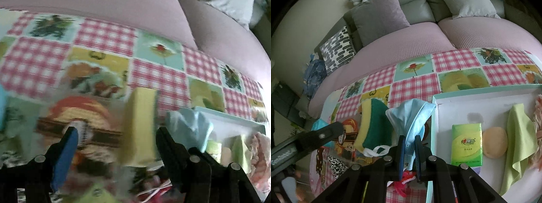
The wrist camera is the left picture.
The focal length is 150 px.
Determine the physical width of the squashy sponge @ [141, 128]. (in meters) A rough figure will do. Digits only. 0.04
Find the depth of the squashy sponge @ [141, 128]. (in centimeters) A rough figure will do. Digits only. 15
